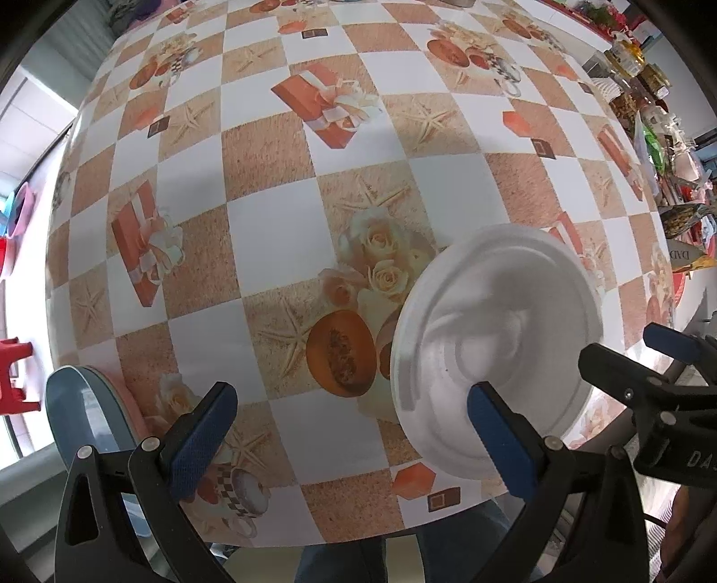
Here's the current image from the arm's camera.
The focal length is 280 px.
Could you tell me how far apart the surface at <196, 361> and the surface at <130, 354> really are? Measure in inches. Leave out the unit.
3.0
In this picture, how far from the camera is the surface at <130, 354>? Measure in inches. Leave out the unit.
7.2
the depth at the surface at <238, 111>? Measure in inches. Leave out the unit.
7.4
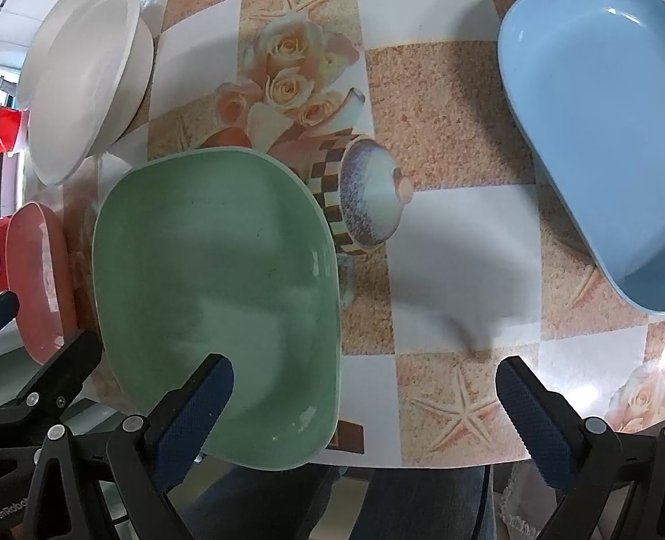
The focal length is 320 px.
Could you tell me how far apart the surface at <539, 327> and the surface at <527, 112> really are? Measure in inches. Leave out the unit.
3.4
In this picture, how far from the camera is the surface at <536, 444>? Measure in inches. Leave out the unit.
2.6
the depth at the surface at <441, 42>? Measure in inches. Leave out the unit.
4.0
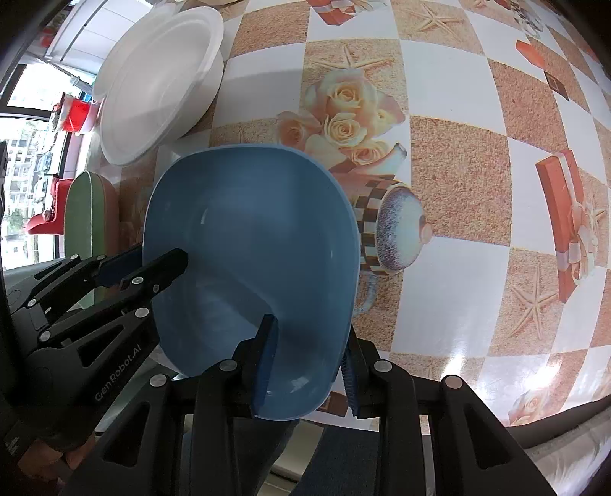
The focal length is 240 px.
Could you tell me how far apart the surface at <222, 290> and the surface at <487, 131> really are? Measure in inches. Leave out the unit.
7.9
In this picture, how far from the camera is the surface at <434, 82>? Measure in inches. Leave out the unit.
4.2
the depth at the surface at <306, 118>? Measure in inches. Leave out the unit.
5.4
